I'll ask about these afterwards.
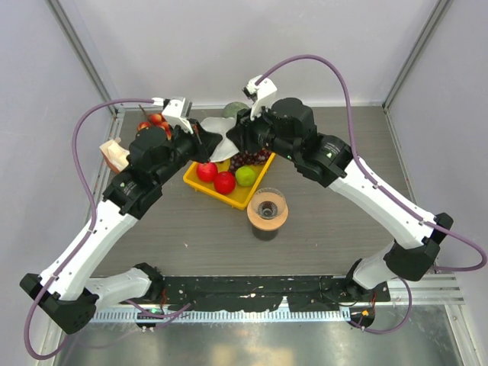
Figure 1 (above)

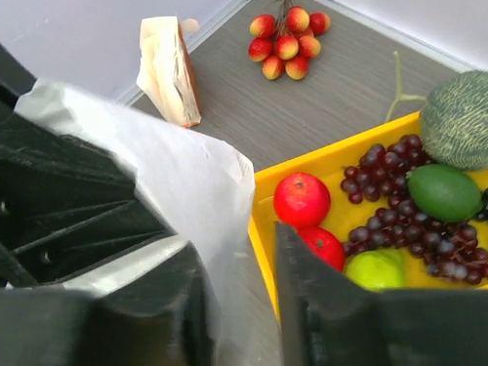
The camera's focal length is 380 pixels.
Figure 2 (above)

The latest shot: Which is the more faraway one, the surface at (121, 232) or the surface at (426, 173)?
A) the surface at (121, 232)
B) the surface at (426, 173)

B) the surface at (426, 173)

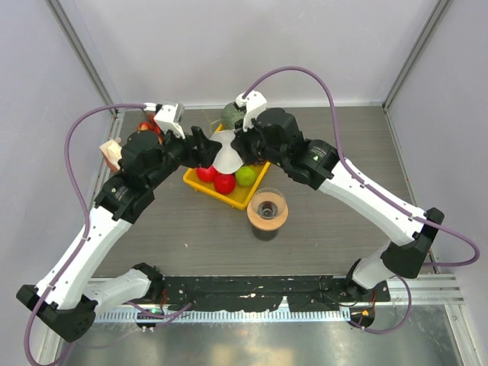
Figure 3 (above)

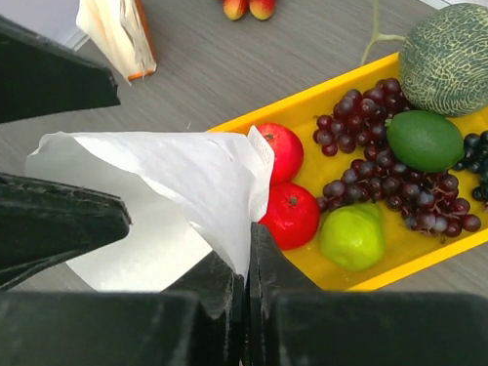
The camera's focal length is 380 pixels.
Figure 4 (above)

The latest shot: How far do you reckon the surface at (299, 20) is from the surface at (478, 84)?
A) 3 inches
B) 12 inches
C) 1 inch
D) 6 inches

B) 12 inches

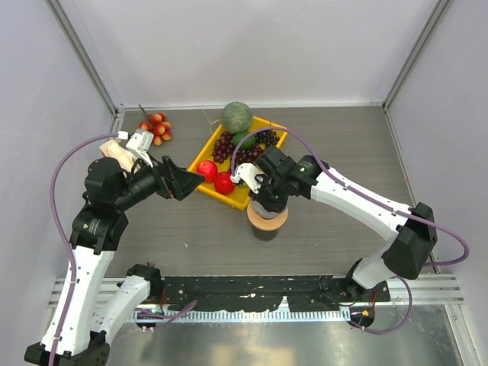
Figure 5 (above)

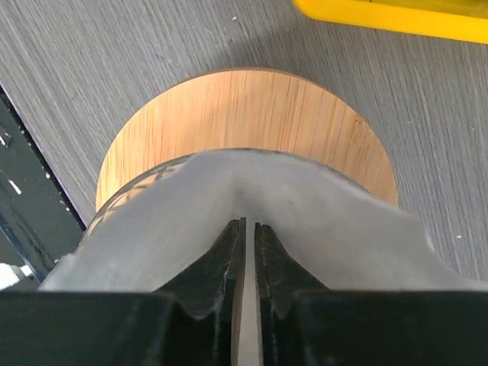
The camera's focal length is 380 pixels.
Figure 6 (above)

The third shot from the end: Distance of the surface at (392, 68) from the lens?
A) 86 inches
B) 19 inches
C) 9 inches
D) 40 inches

B) 19 inches

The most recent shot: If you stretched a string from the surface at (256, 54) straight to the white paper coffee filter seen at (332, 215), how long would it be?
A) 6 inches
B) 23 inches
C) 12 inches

A) 6 inches

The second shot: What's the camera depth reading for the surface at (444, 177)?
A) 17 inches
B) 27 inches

A) 17 inches

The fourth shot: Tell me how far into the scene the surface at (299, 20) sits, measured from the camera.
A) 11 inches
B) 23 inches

B) 23 inches

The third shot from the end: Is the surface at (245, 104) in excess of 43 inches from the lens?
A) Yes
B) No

B) No

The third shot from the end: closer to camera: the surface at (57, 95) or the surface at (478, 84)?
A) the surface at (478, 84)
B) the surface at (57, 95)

B) the surface at (57, 95)

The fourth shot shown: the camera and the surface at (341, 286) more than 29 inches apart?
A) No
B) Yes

A) No

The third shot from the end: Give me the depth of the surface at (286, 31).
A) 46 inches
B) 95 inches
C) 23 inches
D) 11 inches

C) 23 inches

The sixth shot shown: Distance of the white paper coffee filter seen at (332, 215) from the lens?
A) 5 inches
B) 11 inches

A) 5 inches

